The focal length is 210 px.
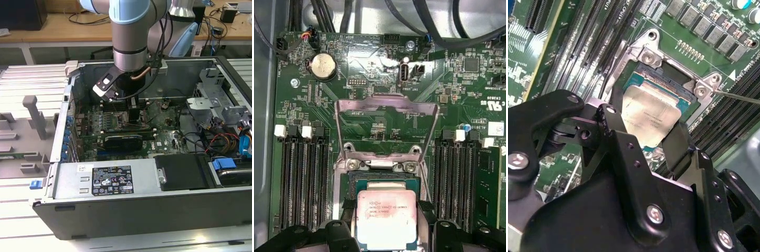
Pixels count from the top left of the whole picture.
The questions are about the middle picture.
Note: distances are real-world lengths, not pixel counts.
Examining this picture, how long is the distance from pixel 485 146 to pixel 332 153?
119 mm

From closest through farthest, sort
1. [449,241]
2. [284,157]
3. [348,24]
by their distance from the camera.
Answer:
1. [449,241]
2. [284,157]
3. [348,24]

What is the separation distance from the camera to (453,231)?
10.3 cm

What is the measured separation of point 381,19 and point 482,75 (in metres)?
0.102

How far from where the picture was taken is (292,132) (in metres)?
0.153

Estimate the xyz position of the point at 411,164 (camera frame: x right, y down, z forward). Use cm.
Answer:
(2.5, 3.1, 17.0)

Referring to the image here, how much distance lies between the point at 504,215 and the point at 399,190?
3.79 inches

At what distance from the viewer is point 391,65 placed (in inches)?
6.89

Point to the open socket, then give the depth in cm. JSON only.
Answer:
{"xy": [363, 176], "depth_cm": 15.6}

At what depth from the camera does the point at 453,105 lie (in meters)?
0.175

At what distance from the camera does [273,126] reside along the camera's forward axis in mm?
171

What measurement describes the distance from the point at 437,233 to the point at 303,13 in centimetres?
20.6

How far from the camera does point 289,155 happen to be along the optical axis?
0.547ft

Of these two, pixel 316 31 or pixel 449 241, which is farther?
pixel 316 31

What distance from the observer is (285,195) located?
0.167 metres

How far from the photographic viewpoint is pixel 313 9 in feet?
0.615

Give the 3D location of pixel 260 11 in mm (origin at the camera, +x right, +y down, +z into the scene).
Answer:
(-87, -83, 149)

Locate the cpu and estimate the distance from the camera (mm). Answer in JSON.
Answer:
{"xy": [386, 219], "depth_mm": 149}

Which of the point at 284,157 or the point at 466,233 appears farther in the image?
the point at 284,157
